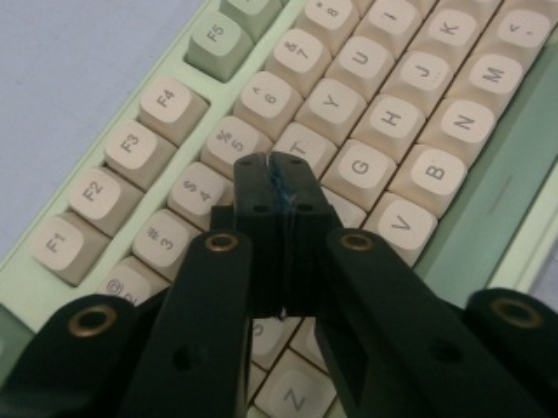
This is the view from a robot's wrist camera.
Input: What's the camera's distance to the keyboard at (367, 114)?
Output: roughly 12 cm
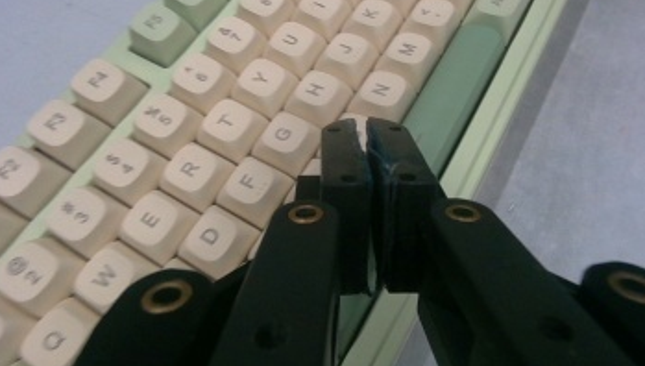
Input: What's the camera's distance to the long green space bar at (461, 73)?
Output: roughly 13 cm
